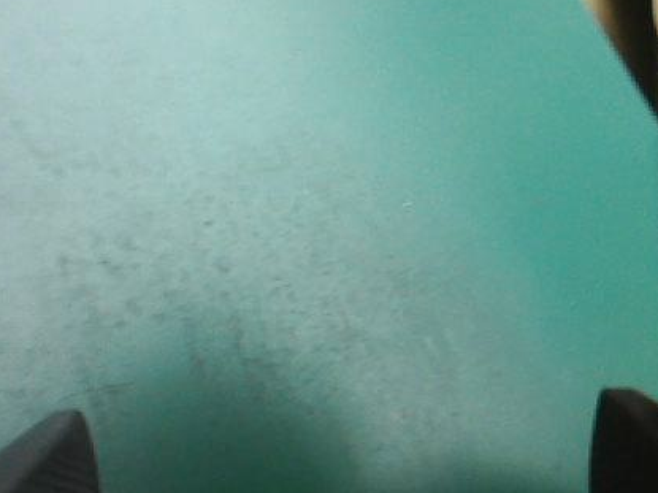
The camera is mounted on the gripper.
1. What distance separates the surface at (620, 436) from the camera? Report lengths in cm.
10.7 centimeters
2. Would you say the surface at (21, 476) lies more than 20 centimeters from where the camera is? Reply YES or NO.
NO
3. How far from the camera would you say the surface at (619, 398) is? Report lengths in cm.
11.2 centimeters
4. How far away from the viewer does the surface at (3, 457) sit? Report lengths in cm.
10.0 centimeters
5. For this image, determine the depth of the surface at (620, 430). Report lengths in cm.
10.7 centimeters
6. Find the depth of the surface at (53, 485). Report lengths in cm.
10.2 centimeters
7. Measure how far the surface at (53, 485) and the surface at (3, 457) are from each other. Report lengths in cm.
0.7 centimeters
